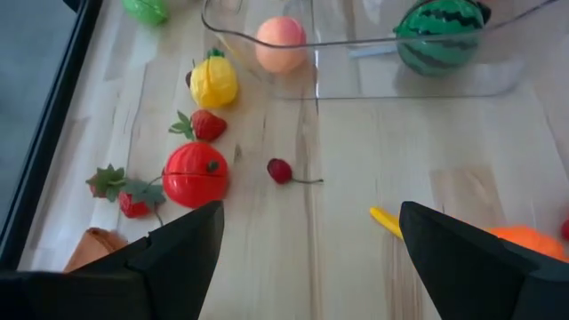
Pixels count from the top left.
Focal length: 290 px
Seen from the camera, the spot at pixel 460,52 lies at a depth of 0.21m.
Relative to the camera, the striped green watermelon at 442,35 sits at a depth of 0.21m.
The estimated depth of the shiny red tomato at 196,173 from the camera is 0.24m.
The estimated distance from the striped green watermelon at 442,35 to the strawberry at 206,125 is 0.22m.
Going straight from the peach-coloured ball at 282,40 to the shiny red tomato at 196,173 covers 0.14m.
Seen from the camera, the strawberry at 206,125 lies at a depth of 0.29m.
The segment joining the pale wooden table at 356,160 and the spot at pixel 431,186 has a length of 0.06m.
